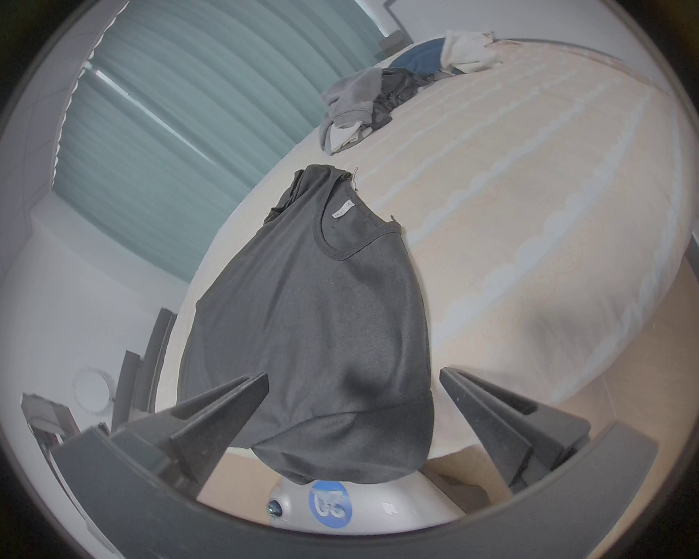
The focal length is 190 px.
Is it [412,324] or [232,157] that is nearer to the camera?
[412,324]

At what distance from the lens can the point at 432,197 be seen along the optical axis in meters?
0.160

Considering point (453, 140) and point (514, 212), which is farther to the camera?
point (453, 140)

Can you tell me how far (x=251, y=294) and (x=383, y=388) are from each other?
0.848 ft

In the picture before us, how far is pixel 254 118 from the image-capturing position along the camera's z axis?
108.5cm

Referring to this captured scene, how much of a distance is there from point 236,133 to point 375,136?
1.533 m

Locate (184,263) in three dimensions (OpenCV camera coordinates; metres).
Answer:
(-2.139, -0.215, 1.973)

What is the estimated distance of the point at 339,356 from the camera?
13.7cm

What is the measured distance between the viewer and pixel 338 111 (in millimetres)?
303

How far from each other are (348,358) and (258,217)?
0.570 metres

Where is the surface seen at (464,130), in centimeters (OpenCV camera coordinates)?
(14.6, -18.8, 17.5)

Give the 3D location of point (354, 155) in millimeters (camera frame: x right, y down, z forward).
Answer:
(11, -236, 322)

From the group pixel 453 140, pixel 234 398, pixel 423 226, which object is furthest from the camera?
pixel 453 140

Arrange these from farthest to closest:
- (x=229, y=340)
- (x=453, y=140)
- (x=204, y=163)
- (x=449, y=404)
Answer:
(x=204, y=163) → (x=229, y=340) → (x=453, y=140) → (x=449, y=404)

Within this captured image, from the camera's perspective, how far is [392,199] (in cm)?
19.5

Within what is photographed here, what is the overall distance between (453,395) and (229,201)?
2.071 meters

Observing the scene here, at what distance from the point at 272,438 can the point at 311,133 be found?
4.386 ft

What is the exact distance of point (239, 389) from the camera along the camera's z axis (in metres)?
0.068

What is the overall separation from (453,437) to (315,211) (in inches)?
11.56

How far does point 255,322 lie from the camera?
0.788 ft

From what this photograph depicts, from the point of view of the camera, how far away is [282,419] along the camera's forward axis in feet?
0.443

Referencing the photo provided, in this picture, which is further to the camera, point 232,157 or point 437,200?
point 232,157

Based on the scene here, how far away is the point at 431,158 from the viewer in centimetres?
18.7
